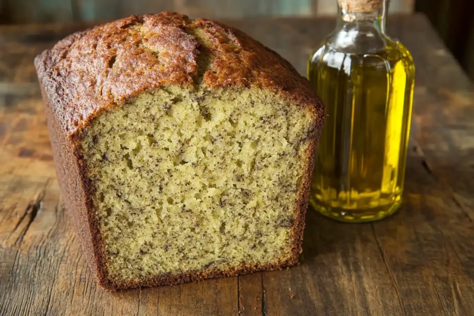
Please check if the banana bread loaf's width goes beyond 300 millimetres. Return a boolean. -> False
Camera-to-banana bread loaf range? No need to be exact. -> 357 millimetres.
